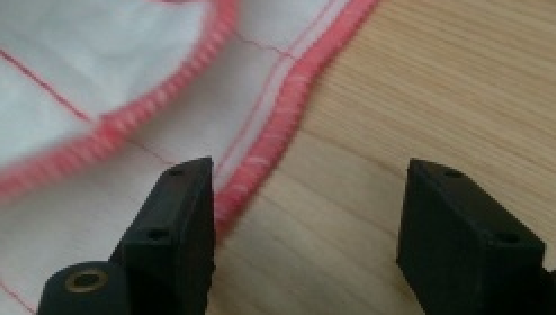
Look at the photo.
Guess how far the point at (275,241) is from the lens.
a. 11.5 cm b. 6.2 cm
a.
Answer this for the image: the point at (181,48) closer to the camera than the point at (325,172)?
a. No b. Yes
a.
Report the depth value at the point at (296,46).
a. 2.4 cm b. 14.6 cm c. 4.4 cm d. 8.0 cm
b.
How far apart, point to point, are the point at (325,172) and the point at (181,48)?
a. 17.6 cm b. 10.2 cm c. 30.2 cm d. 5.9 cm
d.
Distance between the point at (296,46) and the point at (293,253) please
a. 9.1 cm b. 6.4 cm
b.
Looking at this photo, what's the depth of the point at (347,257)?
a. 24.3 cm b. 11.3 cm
b.
